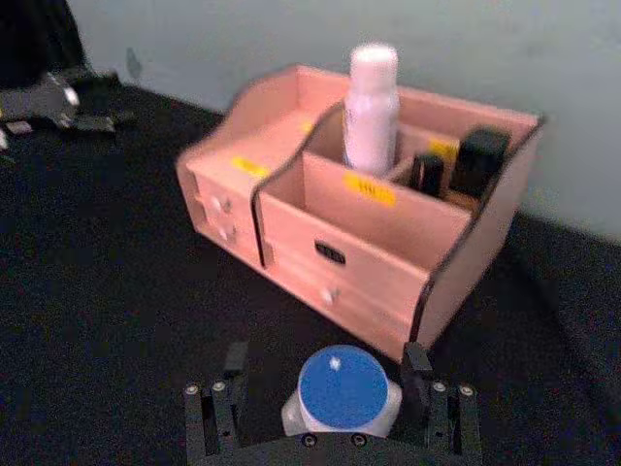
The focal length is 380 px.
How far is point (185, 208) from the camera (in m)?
0.476
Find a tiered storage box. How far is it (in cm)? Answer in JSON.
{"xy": [383, 234], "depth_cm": 33.0}
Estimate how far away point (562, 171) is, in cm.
40.0
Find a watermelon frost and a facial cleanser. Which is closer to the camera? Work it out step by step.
Watermelon frost: at (340, 389), depth: about 21.6 cm
Facial cleanser: at (371, 108), depth: about 29.5 cm
Depths: 21.6 < 29.5
Closer: watermelon frost
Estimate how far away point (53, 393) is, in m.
0.292
